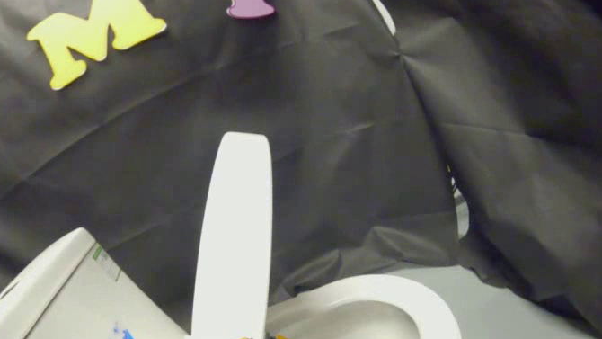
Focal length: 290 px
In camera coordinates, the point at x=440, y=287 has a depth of 34.8 in.
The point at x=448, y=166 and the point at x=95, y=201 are 48.9 in apart.
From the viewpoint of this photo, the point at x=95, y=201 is 29.3 in away.
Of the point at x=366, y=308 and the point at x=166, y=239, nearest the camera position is the point at x=366, y=308.
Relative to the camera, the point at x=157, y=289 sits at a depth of 36.7 in.
